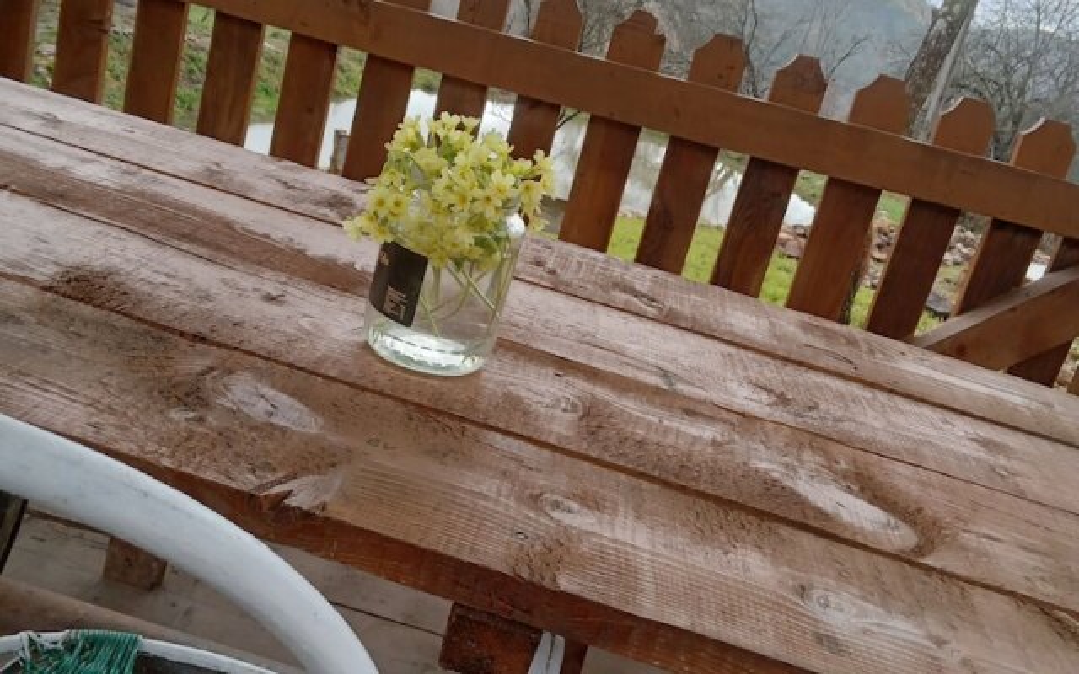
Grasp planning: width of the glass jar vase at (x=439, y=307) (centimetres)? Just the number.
9.5
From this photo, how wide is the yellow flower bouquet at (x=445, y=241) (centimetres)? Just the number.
10.7
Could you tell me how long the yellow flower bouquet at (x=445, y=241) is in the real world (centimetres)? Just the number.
15.9
